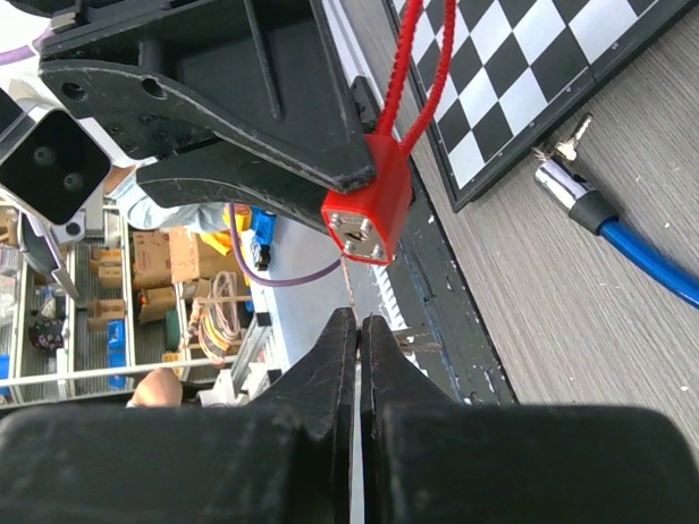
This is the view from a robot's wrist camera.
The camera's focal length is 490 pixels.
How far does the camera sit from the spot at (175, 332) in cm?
389cm.
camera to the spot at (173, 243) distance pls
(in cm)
348cm.
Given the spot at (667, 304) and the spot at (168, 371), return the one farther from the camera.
The spot at (168, 371).
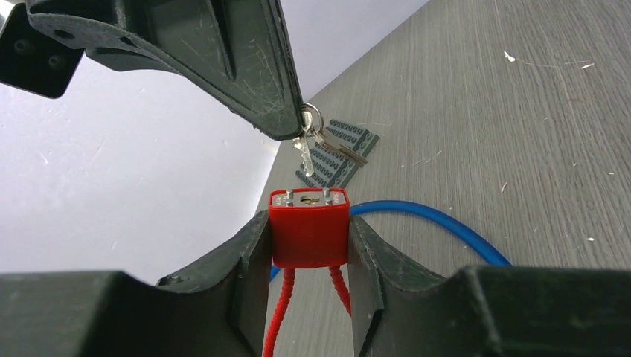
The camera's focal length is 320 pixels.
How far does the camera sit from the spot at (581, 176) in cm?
23cm.
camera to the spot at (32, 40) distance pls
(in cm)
17cm.
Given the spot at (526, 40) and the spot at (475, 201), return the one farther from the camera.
The spot at (526, 40).
